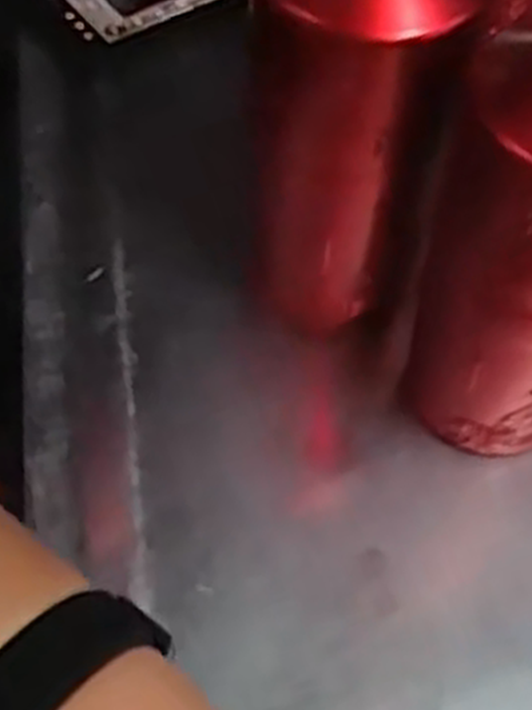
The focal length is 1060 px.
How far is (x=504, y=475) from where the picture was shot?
0.458 m

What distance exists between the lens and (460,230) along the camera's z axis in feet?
1.317

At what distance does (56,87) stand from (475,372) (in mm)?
265

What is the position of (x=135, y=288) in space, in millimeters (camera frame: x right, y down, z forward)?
(-61, -32, 508)

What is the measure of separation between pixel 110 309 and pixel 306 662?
7.32 inches

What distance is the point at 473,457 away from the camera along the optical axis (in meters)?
0.461

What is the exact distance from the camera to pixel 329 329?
0.488 meters

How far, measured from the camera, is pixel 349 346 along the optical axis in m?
0.484

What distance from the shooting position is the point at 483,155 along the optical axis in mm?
371

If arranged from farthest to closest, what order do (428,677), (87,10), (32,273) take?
(87,10) > (32,273) > (428,677)

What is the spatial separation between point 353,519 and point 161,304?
0.144 meters

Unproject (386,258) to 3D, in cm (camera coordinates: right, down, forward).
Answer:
(5.2, -4.1, 45.1)

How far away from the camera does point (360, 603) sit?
41.7 cm

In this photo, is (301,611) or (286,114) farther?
(286,114)

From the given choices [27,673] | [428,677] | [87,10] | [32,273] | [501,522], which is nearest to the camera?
[27,673]

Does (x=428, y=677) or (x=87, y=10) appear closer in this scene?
(x=428, y=677)

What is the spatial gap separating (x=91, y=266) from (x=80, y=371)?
0.061 metres

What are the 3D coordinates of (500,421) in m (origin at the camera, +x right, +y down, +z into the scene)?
(0.095, 0.027, 0.427)

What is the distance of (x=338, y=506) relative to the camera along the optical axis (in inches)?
17.50

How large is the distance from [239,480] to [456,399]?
97 mm

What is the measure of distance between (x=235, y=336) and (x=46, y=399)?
0.313ft

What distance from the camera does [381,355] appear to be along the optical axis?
47.2 cm

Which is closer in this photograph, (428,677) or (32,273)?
(428,677)
